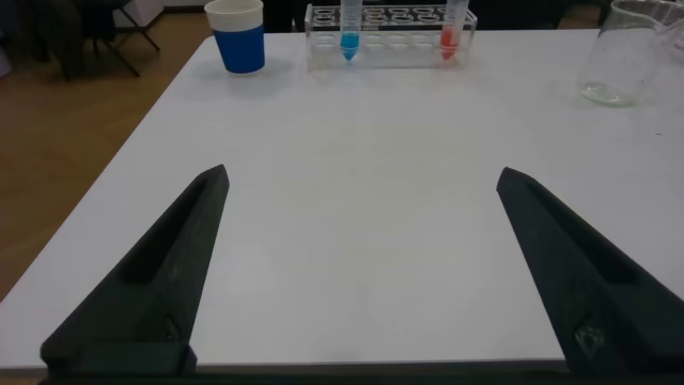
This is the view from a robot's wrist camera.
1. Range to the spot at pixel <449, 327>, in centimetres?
23 centimetres.
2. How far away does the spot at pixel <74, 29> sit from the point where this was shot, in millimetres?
1900 millimetres.
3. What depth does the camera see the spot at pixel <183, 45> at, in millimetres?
2497 millimetres.
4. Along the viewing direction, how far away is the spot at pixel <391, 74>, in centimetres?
51 centimetres.
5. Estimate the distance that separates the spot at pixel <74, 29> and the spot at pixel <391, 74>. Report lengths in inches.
87 inches.
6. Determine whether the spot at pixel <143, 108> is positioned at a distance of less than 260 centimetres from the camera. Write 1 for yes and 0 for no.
1
